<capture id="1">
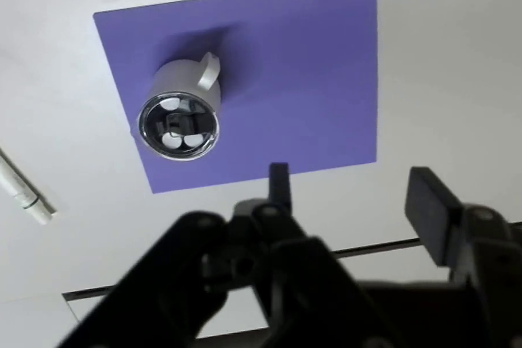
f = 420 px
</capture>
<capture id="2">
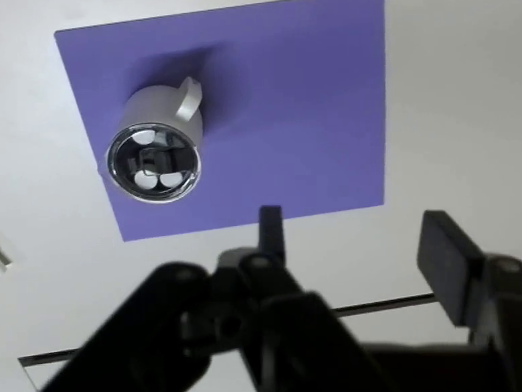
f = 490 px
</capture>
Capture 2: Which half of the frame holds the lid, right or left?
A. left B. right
A
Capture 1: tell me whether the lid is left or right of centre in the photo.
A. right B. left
B
